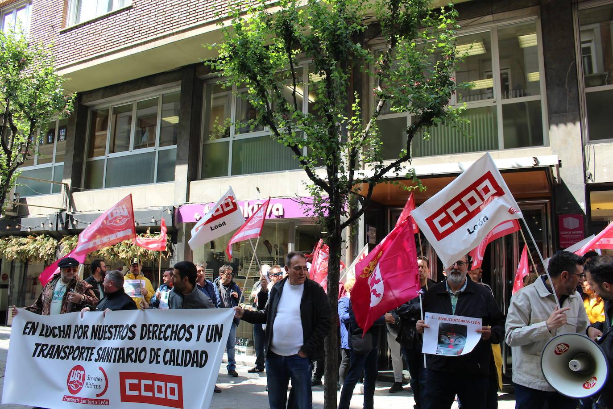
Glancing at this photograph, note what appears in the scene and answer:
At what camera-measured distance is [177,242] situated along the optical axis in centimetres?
1300

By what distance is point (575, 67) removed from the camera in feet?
30.5

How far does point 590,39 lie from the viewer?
31.3 feet

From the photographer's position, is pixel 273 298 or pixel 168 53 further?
pixel 168 53

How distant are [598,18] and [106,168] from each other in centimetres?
1323

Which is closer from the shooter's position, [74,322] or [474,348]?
[474,348]

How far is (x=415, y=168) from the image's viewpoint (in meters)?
8.65

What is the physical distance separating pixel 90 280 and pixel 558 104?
863cm

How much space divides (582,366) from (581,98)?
7233mm

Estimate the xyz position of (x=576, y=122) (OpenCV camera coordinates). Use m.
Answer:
(4.93, -1.50, 9.16)

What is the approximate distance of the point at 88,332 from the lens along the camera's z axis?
538cm

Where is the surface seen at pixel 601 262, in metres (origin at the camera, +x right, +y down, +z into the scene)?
(2.23, 0.44, 3.79)

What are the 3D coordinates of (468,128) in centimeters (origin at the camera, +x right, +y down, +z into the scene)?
(334, -157, 1034)

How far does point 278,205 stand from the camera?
11.6 metres

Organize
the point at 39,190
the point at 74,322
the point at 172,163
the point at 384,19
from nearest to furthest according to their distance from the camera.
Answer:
the point at 74,322 < the point at 384,19 < the point at 172,163 < the point at 39,190

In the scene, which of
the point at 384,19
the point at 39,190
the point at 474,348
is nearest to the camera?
the point at 474,348

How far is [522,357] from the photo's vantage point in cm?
407

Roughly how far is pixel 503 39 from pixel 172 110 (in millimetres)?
8811

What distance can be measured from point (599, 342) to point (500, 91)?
7489 millimetres

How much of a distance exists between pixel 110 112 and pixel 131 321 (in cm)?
1202

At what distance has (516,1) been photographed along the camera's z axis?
10062mm

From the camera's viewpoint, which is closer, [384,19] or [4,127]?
[384,19]

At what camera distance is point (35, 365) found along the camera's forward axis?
557cm
